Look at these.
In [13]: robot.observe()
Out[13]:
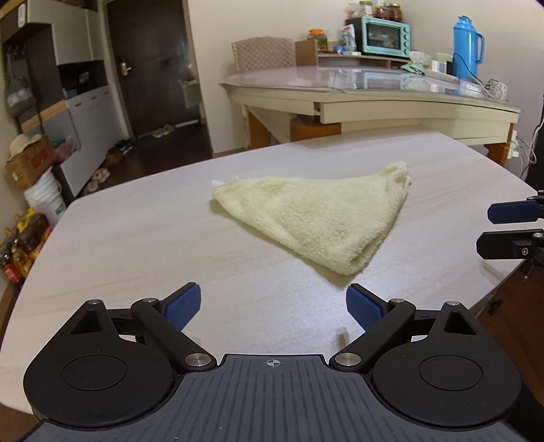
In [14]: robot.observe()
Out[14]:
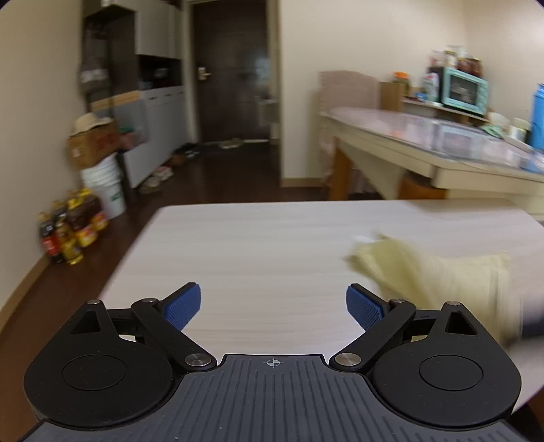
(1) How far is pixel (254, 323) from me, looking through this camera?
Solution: 22 centimeters
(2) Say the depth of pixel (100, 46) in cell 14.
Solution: 141 centimeters
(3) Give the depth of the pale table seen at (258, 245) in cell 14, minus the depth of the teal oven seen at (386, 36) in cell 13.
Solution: -102 centimeters
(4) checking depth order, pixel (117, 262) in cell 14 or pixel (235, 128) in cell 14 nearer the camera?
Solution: pixel (117, 262) in cell 14
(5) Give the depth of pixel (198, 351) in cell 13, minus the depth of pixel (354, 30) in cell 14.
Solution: -129 centimeters
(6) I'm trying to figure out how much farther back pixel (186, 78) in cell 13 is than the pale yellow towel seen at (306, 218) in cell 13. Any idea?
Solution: 234 centimeters
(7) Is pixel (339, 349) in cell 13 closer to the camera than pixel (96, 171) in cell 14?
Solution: yes
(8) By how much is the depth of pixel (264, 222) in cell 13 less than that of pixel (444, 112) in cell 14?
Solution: 121 centimeters
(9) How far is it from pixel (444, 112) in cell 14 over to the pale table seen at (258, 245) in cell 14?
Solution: 194 centimeters
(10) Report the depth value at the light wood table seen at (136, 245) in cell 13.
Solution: 26 centimeters
